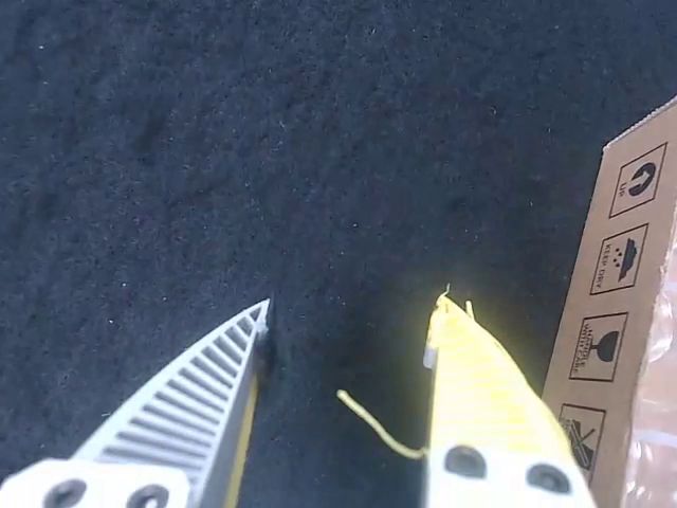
| the point at <568, 121> z-depth (mm) | 206 |
| distance camera to the point at <434, 59> (mm) | 206 |
| estimated depth of the point at <207, 402> (mm) | 94 |
| closest between the point at <606, 124> and the point at <20, 199> | point at <20, 199> |
| spatial distance the point at <568, 121> to the point at <434, 59> (mm) | 63 |
| the point at <37, 391> distance from viewpoint (mm) | 160 |
| depth of the point at <292, 348> (mm) | 172 |
